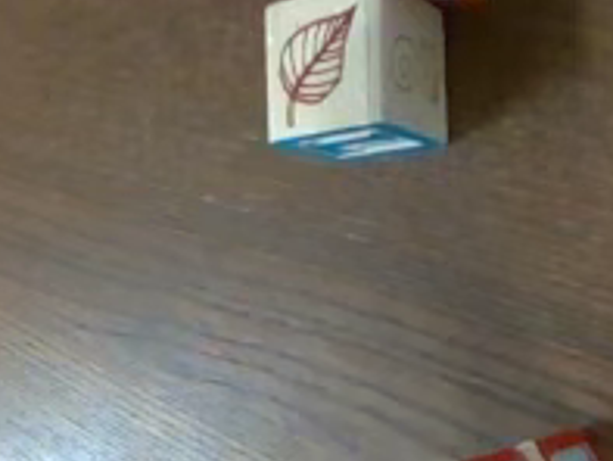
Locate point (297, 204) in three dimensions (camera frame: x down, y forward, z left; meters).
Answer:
(-0.006, 0.257, 0.003)

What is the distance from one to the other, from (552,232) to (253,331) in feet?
0.268

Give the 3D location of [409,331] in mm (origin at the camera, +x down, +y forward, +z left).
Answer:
(24, 237, -24)

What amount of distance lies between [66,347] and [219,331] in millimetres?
58

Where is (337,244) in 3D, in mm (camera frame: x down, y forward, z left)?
(4, 250, -7)

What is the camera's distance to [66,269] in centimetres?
29.9

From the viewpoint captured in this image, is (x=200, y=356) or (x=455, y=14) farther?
(x=200, y=356)

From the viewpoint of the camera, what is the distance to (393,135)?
0.224m

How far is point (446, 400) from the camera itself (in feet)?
0.755

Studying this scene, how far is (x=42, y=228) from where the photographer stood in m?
0.307

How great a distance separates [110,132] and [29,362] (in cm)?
7.6

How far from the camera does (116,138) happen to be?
293mm

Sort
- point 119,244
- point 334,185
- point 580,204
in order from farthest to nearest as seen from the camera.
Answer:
point 119,244 > point 334,185 > point 580,204

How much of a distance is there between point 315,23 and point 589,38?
0.057 meters

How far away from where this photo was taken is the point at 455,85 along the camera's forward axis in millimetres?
236

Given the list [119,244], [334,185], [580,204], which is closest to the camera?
[580,204]

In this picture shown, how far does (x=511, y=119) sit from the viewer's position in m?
0.228

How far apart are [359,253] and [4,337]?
13.0 centimetres

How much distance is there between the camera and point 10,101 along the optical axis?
1.045 feet

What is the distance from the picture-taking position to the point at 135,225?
0.286 meters

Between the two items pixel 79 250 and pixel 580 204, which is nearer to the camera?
pixel 580 204

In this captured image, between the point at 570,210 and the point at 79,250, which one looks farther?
the point at 79,250

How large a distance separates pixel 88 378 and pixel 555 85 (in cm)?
15.4
